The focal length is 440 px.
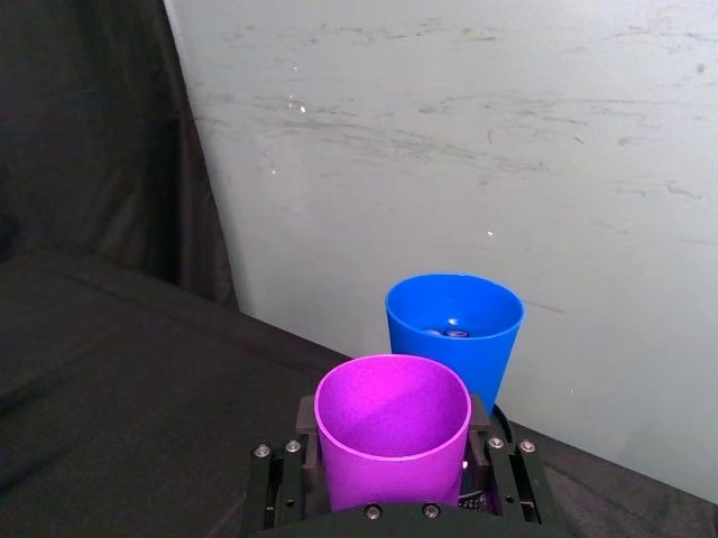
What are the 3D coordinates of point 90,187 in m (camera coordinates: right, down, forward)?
(-0.440, -0.135, 0.719)

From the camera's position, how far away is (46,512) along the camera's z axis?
31.1 centimetres

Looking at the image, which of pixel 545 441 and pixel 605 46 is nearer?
pixel 545 441

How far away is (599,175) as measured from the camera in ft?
1.599

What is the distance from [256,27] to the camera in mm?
682

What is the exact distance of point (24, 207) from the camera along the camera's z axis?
66.5cm

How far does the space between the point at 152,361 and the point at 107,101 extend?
1.573 ft

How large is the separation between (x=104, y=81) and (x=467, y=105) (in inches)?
22.13

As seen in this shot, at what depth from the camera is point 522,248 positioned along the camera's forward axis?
0.578 meters

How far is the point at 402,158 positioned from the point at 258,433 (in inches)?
16.50

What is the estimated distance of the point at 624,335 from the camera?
0.548 m

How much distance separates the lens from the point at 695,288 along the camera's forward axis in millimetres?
479

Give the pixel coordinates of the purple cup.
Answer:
[392, 432]

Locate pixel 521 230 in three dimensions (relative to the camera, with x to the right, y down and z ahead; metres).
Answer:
(0.210, -0.051, 0.568)

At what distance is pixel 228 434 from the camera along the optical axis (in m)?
0.367

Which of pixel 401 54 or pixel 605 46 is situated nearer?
pixel 605 46

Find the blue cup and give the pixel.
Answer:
(453,337)

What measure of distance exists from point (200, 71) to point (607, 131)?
67.9cm

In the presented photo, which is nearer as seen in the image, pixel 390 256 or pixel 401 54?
pixel 401 54
